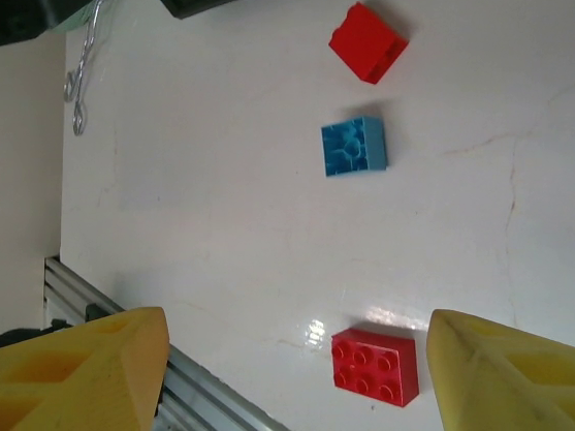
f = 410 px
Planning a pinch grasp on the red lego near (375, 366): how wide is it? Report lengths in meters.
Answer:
0.036
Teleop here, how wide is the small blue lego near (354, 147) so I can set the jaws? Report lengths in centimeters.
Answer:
3.8
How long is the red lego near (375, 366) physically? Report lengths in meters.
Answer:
0.051
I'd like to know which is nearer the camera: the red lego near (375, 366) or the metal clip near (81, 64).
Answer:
red lego
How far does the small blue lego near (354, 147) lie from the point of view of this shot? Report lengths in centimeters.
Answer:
24.6
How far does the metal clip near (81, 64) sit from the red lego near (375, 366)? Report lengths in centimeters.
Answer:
55.1
